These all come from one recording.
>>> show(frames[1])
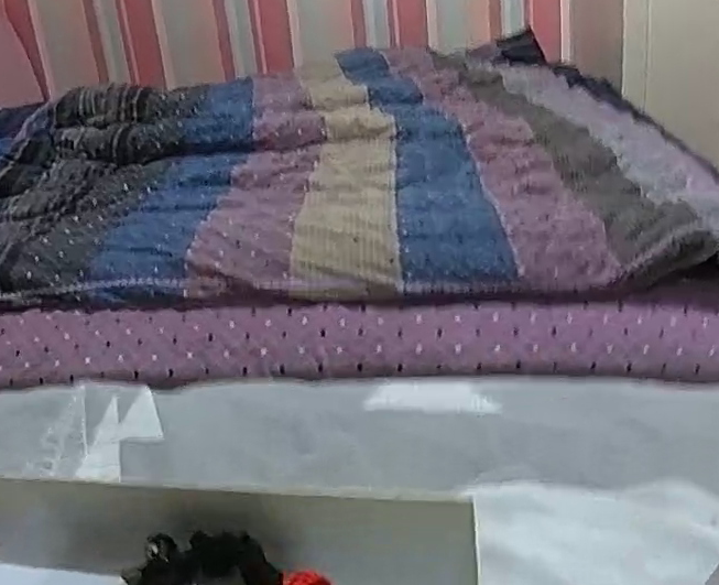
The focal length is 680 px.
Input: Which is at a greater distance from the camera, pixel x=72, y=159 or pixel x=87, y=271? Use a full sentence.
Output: Of pixel x=72, y=159 and pixel x=87, y=271, the more remote from the camera is pixel x=72, y=159.
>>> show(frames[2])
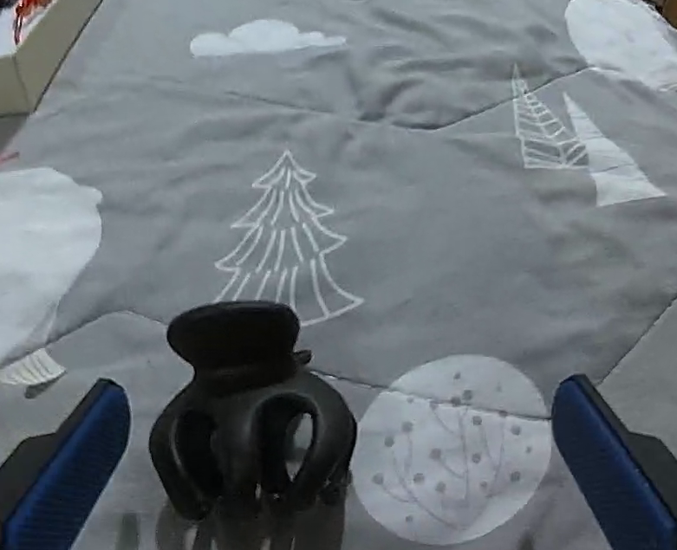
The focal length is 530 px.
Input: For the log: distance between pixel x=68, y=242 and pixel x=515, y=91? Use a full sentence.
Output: Measured in 3D, the distance from pixel x=68, y=242 to pixel x=515, y=91 is 216 millimetres.
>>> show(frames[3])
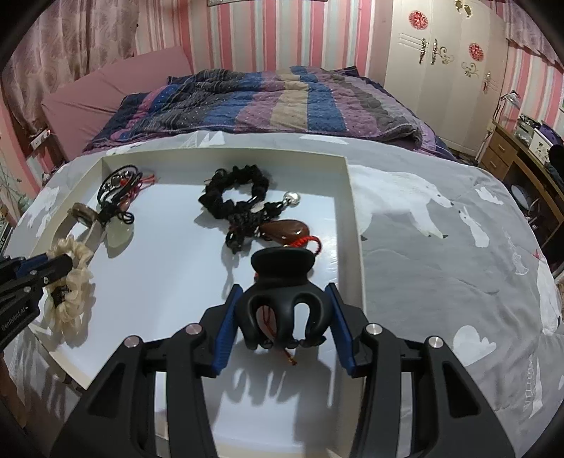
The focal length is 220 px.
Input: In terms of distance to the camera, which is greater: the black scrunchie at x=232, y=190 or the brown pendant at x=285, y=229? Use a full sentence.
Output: Of the black scrunchie at x=232, y=190 and the brown pendant at x=285, y=229, the camera is farther from the black scrunchie.
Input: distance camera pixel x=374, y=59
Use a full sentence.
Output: Seen from the camera, pixel x=374, y=59 lies at a depth of 1675 millimetres.
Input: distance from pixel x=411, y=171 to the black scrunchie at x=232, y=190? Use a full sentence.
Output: Taking depth into account, pixel x=411, y=171 and the black scrunchie at x=232, y=190 are 232 millimetres apart.
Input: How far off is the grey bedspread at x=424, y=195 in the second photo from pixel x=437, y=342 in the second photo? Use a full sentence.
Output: In the real scene, pixel x=437, y=342 in the second photo and the grey bedspread at x=424, y=195 in the second photo are separated by 63 millimetres, point to point.
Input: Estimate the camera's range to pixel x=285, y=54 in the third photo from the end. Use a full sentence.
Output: Relative to the camera, pixel x=285, y=54 in the third photo from the end sits at a depth of 2662 millimetres.
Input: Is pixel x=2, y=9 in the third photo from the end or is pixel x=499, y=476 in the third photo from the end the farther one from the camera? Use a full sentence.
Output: Comparing how far pixel x=2, y=9 in the third photo from the end and pixel x=499, y=476 in the third photo from the end are from the camera, the farther is pixel x=2, y=9 in the third photo from the end.
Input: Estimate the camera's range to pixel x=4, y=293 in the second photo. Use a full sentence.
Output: Pixel x=4, y=293 in the second photo appears at a camera distance of 164 millimetres.
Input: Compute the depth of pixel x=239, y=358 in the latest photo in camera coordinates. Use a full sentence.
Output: Pixel x=239, y=358 in the latest photo lies at roughly 118 millimetres from the camera.
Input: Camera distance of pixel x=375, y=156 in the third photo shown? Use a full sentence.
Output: The photo places pixel x=375, y=156 in the third photo shown at a depth of 268 millimetres.
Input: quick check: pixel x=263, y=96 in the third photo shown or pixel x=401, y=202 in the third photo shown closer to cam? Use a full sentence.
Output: Depth-wise, of pixel x=263, y=96 in the third photo shown and pixel x=401, y=202 in the third photo shown, the nearer is pixel x=401, y=202 in the third photo shown.
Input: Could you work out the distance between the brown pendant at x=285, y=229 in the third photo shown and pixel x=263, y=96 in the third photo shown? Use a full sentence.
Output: Measured in 3D, the distance from the brown pendant at x=285, y=229 in the third photo shown to pixel x=263, y=96 in the third photo shown is 1238 millimetres.
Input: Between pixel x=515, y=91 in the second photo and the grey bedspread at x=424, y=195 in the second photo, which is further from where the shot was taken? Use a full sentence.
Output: For the grey bedspread at x=424, y=195 in the second photo versus pixel x=515, y=91 in the second photo, the deeper object is pixel x=515, y=91 in the second photo.
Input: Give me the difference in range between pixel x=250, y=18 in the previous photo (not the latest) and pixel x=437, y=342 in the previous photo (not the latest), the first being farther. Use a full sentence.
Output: Along the optical axis, pixel x=250, y=18 in the previous photo (not the latest) is offset behind pixel x=437, y=342 in the previous photo (not the latest) by 116 millimetres.
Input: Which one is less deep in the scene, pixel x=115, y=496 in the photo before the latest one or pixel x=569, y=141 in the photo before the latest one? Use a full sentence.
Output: Between pixel x=115, y=496 in the photo before the latest one and pixel x=569, y=141 in the photo before the latest one, the one closer to the camera is pixel x=115, y=496 in the photo before the latest one.
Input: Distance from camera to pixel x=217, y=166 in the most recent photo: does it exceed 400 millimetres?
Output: no
